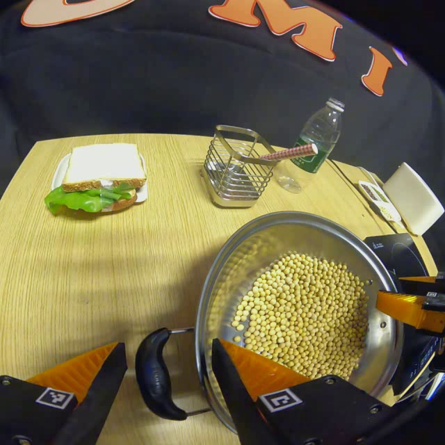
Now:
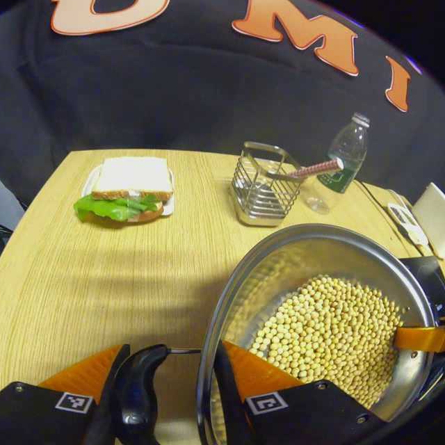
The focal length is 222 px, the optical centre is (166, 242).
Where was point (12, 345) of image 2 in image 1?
[5, 350]
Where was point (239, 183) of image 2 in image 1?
[211, 166]
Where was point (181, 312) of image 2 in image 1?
[165, 299]
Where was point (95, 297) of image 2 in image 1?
[78, 291]
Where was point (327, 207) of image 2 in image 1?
[299, 186]
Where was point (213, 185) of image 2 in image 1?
[185, 167]
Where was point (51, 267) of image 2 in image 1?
[29, 265]
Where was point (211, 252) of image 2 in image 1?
[187, 237]
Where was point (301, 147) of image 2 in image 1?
[273, 127]
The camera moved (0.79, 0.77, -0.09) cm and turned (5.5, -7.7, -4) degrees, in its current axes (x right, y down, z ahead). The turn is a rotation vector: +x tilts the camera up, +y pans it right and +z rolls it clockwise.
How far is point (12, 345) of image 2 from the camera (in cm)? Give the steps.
In image 1: (5, 350)
Lens distortion: too large to triangulate
Depth by eye ≈ 16.3 cm
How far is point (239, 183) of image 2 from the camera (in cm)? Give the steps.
In image 1: (211, 166)
Lens distortion: too large to triangulate
Depth by eye ≈ 29.7 cm
